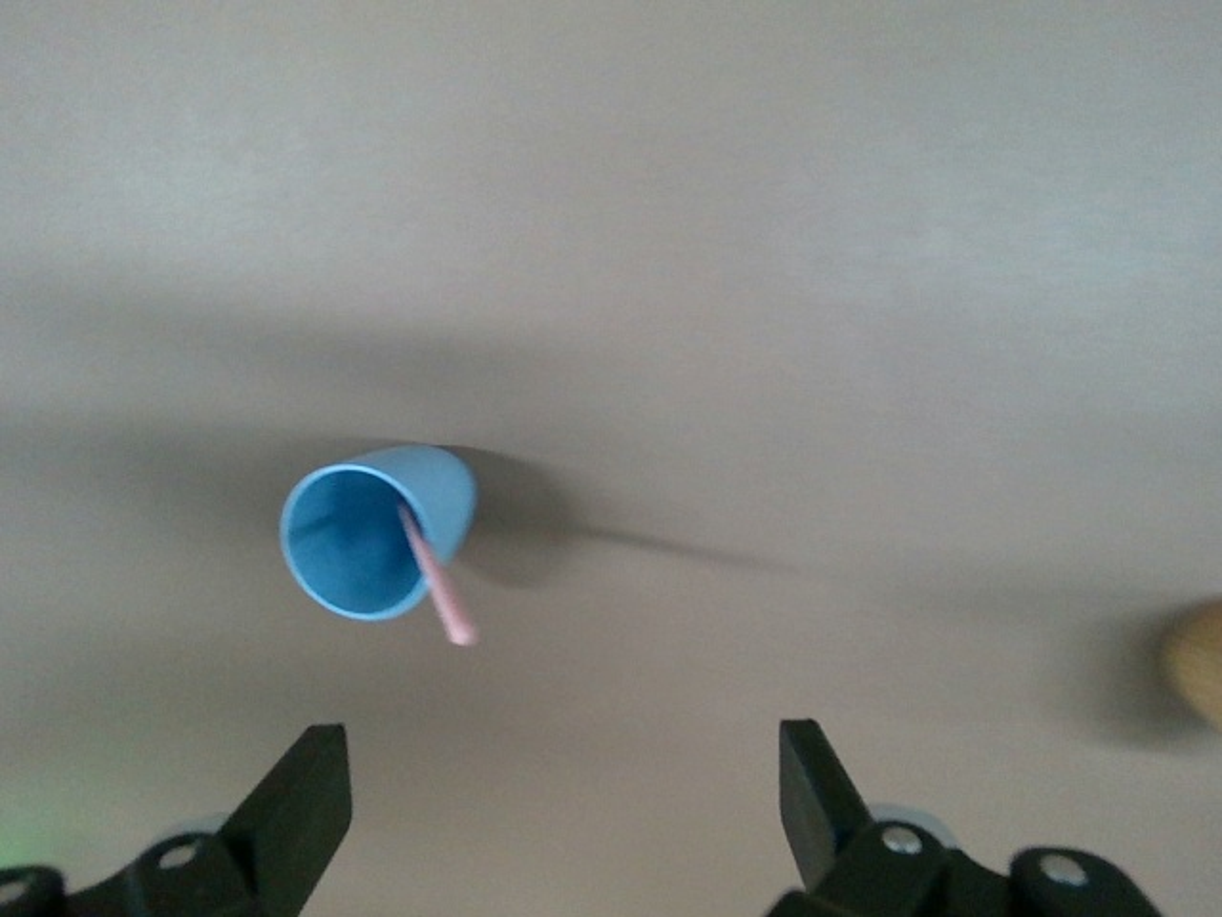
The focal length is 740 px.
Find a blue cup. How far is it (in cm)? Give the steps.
Position in the image: (371, 530)
Edges: (288, 565), (476, 505)
Apparent size = √((476 - 288)² + (565 - 505)²) = 197 px
Actual size ≈ 10.6 cm
Distance = focal length · actual size / apparent size = 740 · 10.6 / 197 = 39.8 cm
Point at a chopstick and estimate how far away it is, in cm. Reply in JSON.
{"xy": [436, 577], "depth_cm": 34.0}
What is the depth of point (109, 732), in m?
0.53
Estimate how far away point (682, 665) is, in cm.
46.2
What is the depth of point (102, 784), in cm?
54.6
